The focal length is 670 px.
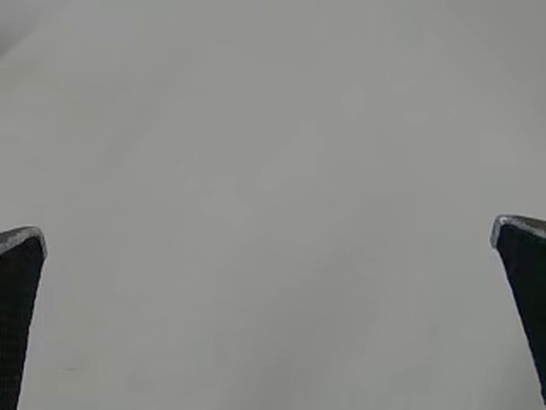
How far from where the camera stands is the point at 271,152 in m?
0.24

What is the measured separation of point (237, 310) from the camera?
197 millimetres

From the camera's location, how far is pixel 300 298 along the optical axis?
199 mm

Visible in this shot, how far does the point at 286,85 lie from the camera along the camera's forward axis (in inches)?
10.22

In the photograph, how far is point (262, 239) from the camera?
213 millimetres

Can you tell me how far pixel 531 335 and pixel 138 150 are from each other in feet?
0.56

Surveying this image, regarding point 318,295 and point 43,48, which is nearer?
point 318,295

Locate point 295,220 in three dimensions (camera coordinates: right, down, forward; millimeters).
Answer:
(7, 5, 218)

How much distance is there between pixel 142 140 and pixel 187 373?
9.6cm

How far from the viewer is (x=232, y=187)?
22.8 cm

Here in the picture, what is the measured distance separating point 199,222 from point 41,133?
7.9 centimetres

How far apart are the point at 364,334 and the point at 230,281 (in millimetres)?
43

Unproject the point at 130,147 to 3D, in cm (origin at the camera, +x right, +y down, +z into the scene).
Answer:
(-5.3, -2.1, 24.2)

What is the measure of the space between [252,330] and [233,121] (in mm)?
88

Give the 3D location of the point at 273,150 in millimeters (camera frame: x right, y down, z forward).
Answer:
(0, -19, 238)

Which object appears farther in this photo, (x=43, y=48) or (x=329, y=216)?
(x=43, y=48)

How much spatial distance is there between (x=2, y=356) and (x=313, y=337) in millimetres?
120

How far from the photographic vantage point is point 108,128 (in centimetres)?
24.9

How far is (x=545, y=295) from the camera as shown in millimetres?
94

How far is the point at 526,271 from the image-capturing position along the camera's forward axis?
0.325 feet
